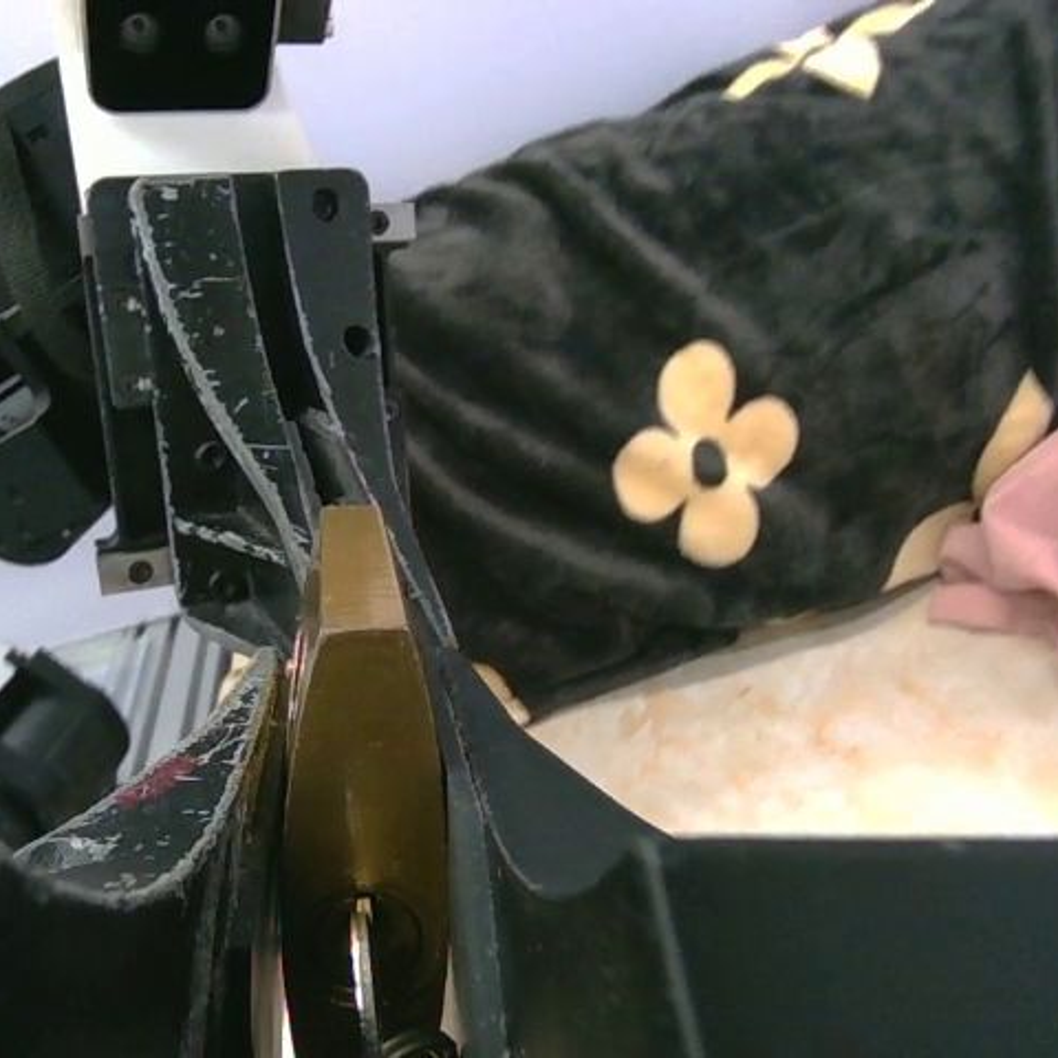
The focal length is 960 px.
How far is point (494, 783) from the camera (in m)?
0.091
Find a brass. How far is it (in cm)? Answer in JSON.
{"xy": [364, 787], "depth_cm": 9.3}
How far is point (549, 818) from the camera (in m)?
0.082
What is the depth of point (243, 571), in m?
0.213
